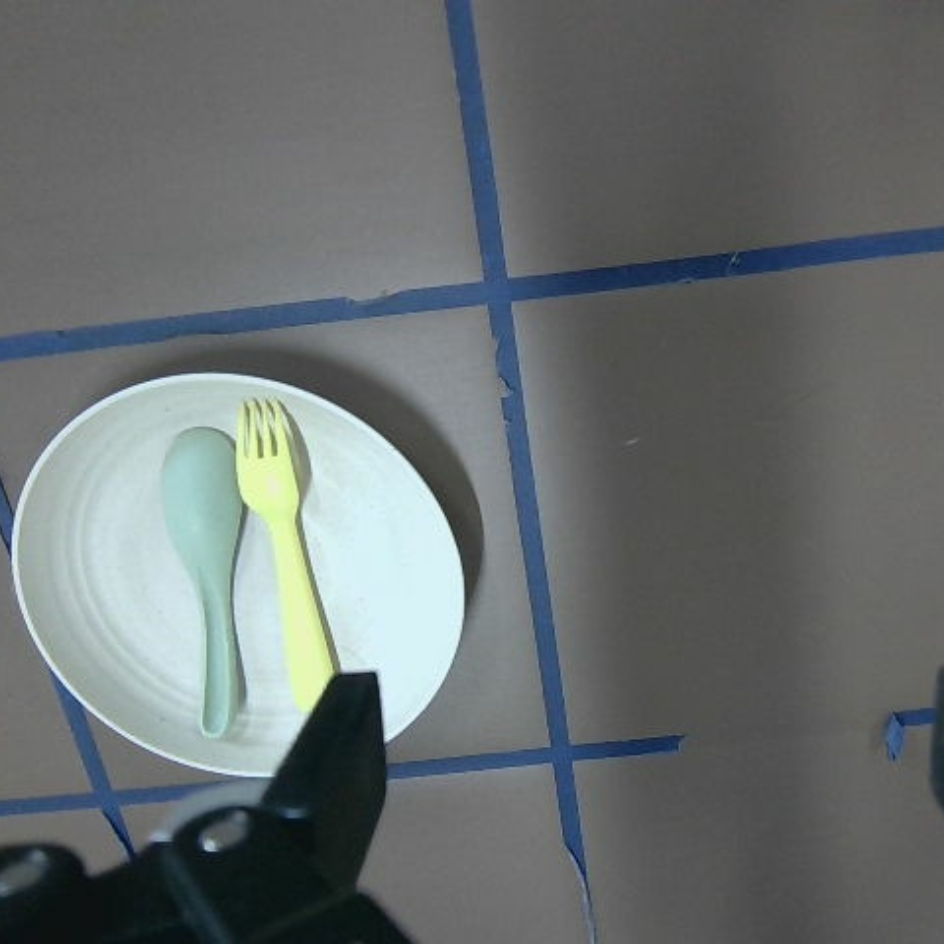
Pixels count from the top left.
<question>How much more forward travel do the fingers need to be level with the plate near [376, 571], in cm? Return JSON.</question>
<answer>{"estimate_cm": 26.1}</answer>
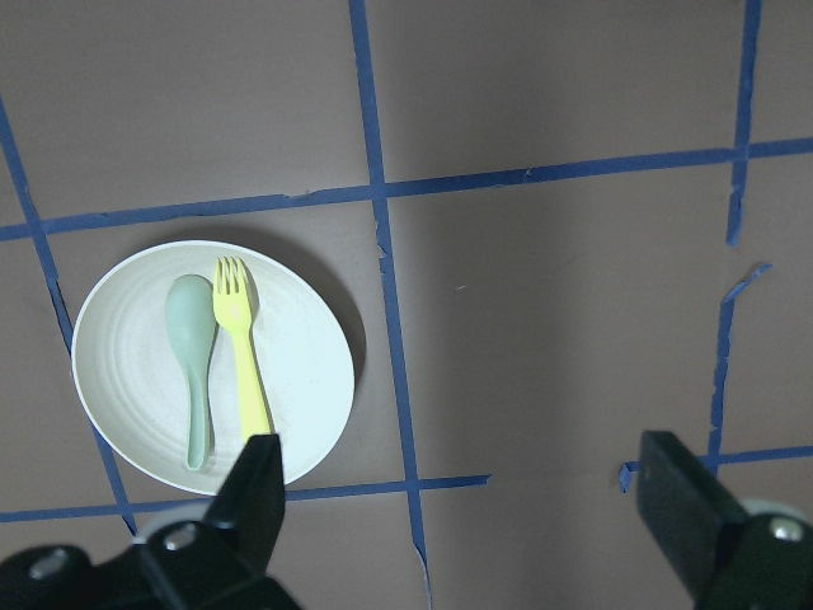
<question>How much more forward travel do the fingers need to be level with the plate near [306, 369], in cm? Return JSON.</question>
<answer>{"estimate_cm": 27.0}</answer>
